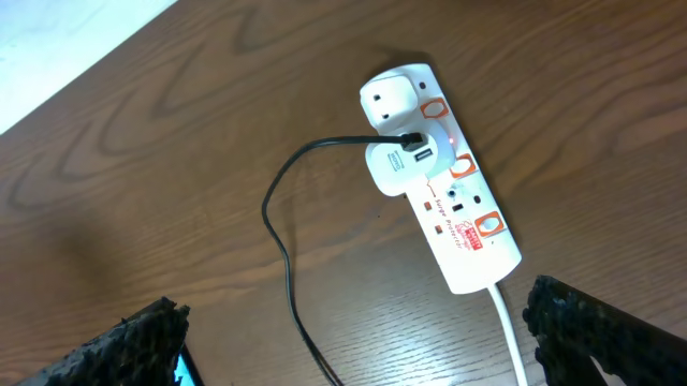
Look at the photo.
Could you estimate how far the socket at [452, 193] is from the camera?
About 30 cm from the camera.
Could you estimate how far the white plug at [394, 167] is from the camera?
About 28 cm from the camera.
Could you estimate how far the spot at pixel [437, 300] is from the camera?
About 33 cm from the camera.
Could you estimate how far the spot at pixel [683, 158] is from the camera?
About 27 cm from the camera.
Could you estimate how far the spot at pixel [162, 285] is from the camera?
About 44 cm from the camera.
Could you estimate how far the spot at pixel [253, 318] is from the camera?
About 39 cm from the camera.
